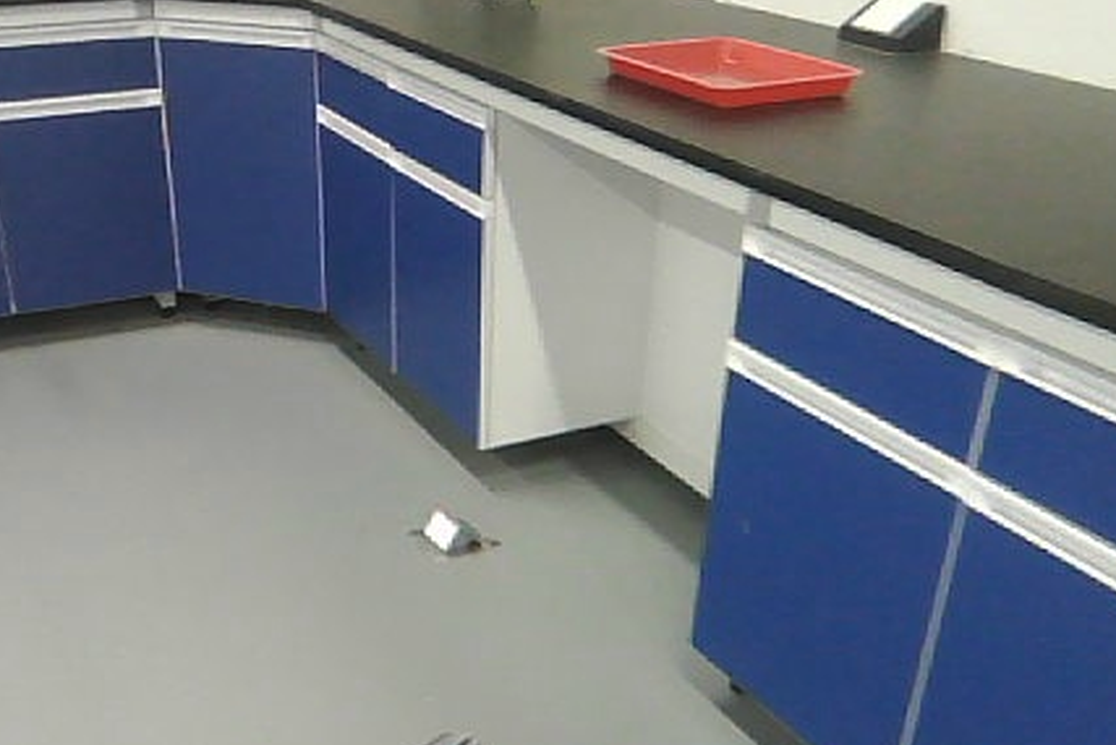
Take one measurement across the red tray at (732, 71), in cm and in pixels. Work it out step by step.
Actual size ≈ 34.7 cm
Edges: (615, 71), (858, 71)
Size in pixels = 858 - 615 = 243 px
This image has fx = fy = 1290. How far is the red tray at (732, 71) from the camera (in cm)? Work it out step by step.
Depth = focal length * actual size / size in pixels = 1290 * 34.7 / 243 = 184.2 cm
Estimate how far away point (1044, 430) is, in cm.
120.8
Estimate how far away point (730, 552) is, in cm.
171.1
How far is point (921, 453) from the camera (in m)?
1.355
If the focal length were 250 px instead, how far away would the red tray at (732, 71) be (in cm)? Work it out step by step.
Depth = focal length * actual size / size in pixels = 250 * 34.7 / 243 = 35.7 cm
